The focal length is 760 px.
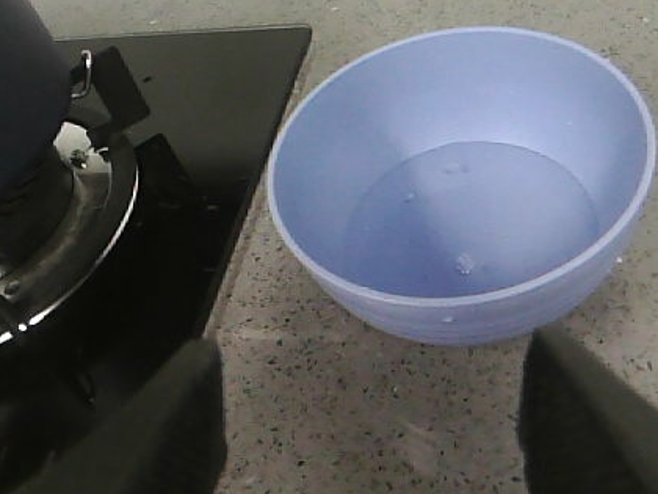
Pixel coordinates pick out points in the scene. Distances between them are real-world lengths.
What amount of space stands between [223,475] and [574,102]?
0.209m

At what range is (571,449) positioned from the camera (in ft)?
0.310

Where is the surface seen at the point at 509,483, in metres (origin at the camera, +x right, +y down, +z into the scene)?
(0.065, 0.084, 0.280)

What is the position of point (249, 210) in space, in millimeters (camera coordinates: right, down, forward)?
(-41, -19, 398)

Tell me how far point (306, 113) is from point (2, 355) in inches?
7.19

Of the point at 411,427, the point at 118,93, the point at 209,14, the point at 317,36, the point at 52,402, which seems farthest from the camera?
the point at 209,14

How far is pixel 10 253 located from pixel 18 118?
8.2cm

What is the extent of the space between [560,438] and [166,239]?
32.0cm

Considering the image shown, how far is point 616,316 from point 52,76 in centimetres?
26.5

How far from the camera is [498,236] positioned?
334 millimetres

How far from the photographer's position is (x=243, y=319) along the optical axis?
14.07 inches

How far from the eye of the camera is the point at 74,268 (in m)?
0.390

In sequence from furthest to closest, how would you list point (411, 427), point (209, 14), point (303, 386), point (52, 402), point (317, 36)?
1. point (209, 14)
2. point (317, 36)
3. point (52, 402)
4. point (303, 386)
5. point (411, 427)

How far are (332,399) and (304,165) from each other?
0.098 metres

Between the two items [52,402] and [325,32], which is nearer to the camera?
[52,402]

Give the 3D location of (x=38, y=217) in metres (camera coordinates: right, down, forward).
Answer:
(-0.144, -0.015, 0.393)

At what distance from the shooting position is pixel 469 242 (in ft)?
1.104

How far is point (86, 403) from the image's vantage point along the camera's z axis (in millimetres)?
346

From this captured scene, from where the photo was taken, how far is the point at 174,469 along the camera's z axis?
93 millimetres

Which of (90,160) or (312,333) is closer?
(312,333)

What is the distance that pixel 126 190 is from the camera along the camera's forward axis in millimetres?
417

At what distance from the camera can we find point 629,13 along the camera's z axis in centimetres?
42.2

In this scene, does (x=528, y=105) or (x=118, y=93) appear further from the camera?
(x=118, y=93)
